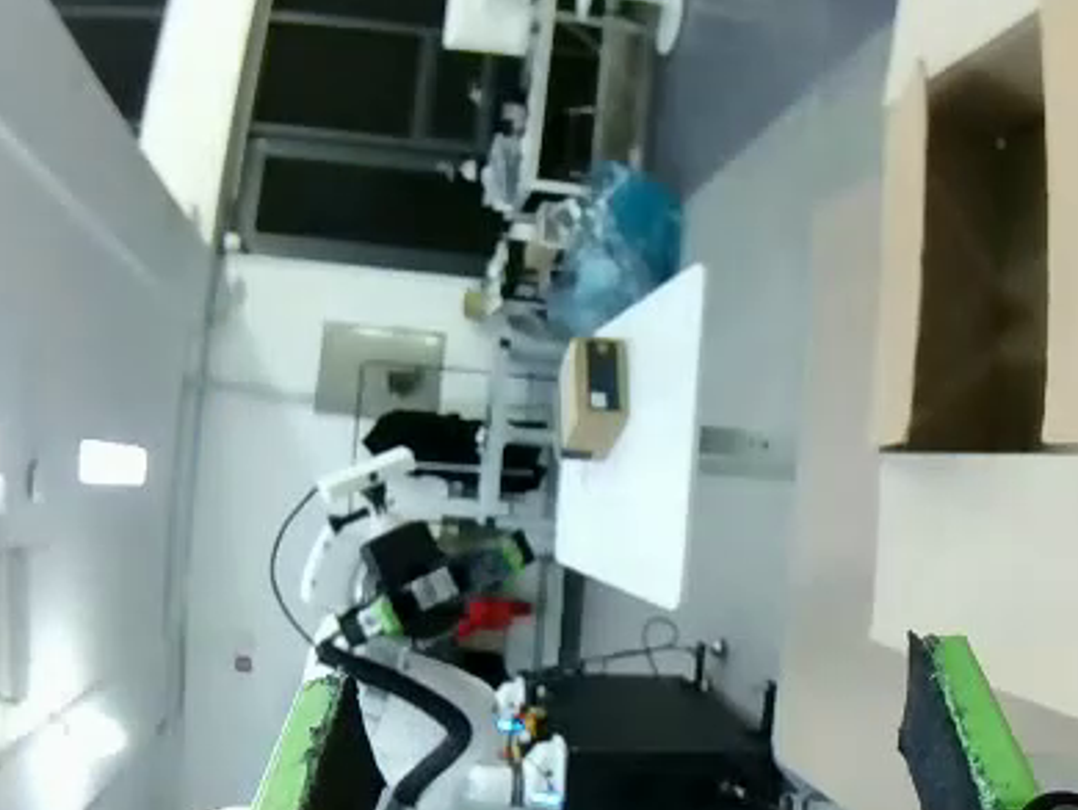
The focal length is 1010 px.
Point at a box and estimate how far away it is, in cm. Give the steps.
Location: (595, 369)
Edges: (592, 338), (592, 457)
Size in the image = 457 - 338 = 119 px
Physical size ≈ 24.6 cm
Distance from the camera = focal length * physical size / size in the image = 1010 * 24.6 / 119 = 208.8 cm
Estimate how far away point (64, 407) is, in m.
3.38
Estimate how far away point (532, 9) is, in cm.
452.6
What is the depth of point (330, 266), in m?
5.71
